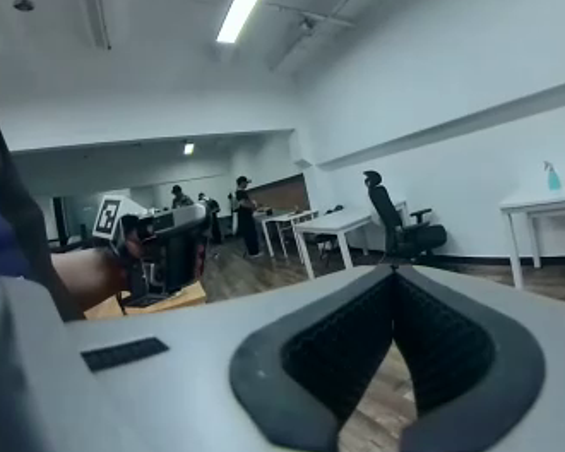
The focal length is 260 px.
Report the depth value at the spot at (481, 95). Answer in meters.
1.40
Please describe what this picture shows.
The picture shows a room with white walls, white tables, a black office chair and several people in the background, viewed past the dark gripper fingers in the foreground.
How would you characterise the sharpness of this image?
Somewhat soft and blurry.
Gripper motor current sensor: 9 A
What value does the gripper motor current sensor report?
The gripper motor current sensor reports 9 A.
